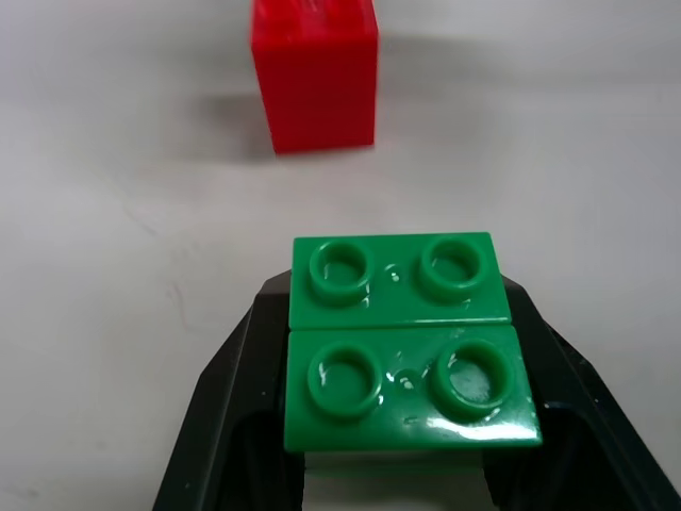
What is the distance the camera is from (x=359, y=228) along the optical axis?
4.62 inches

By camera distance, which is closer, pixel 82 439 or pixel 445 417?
pixel 445 417

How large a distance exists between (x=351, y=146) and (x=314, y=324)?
0.256 ft

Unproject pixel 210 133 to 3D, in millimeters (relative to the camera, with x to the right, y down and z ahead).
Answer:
(-43, -40, 137)

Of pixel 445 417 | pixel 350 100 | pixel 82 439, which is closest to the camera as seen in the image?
pixel 445 417

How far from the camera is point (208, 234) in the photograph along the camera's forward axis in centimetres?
11.9

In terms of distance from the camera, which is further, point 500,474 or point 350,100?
point 350,100

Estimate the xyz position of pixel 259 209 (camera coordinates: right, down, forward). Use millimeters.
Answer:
(-24, -14, 122)

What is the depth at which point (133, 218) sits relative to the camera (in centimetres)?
12.3

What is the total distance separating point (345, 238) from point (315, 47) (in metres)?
0.057

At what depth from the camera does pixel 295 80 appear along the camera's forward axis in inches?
4.25

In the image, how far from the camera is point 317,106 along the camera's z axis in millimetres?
115

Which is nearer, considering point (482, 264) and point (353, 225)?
point (482, 264)

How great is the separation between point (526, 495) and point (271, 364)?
0.154ft

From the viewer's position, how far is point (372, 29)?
0.101 metres

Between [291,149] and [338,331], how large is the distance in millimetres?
78

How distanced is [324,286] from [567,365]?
0.042 meters

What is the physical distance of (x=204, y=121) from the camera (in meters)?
0.140

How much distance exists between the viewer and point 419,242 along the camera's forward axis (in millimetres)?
72

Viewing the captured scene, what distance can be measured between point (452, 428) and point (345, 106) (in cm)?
8.8

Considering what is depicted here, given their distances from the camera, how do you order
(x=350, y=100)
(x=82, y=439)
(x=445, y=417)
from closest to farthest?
(x=445, y=417) < (x=82, y=439) < (x=350, y=100)

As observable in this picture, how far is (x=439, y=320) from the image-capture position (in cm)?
6.7

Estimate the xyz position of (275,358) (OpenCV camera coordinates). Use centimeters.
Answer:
(-1.1, 1.7, 6.9)
